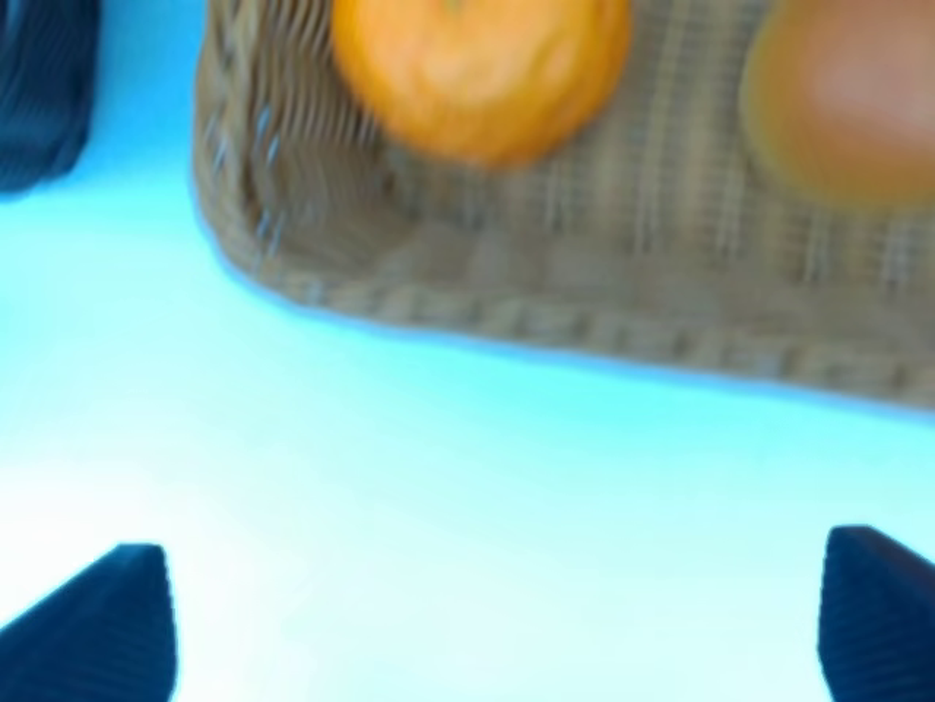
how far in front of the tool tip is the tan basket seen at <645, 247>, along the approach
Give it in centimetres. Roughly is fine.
15

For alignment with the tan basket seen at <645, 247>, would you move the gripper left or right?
right

